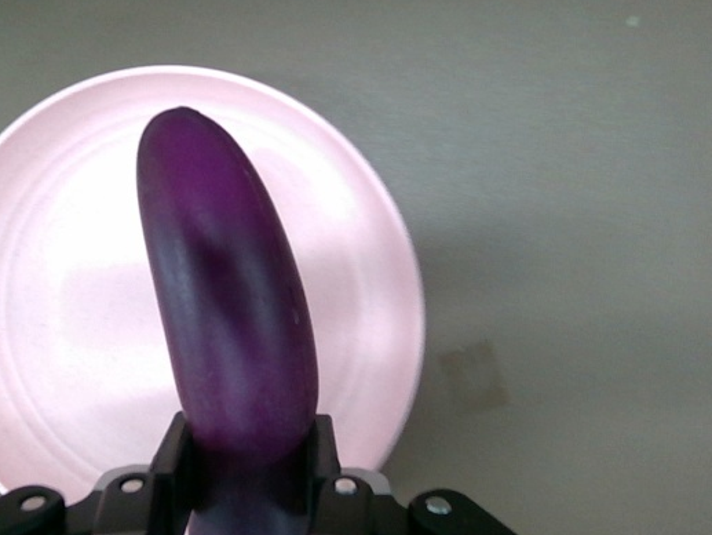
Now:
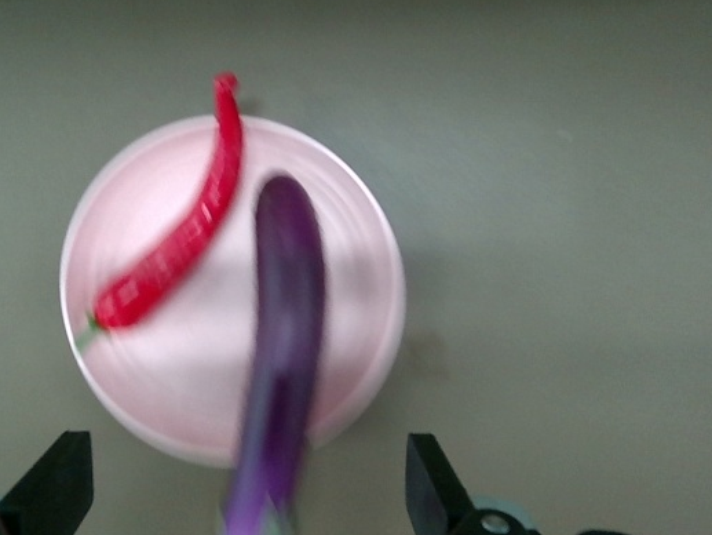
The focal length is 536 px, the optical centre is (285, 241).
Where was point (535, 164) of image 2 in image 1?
[595, 73]
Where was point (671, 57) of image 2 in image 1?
out of view
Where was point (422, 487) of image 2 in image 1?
on the gripper
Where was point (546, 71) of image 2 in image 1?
out of view
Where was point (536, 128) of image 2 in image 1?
[590, 20]
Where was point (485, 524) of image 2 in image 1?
on the gripper
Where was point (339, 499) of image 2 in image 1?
out of view
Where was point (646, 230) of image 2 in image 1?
out of view
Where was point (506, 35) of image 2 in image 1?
out of view
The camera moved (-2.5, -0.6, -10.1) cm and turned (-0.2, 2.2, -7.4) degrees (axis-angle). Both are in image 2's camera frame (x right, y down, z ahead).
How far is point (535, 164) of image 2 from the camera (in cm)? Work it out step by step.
In image 1: (595, 73)
Lens distortion: small
Without the rotation = (595, 73) rotated by (0.2, -2.2, 7.4) degrees = (587, 114)
Parallax in x = 587 - 535 = 52 px
Pixels from centre = 587 - 285 = 302 px
Depth = (focal length · move right - pixels from centre · move ahead) / parallax = (536 · (-2.5) - 302 · (-10.1)) / 52 = (-1340 - (-3050.2)) / 52 = 1710.2 / 52 = 32.9 cm
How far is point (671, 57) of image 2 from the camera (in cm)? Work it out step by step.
In image 1: out of view, so can't triangulate
Estimated depth ≈ 31.4 cm
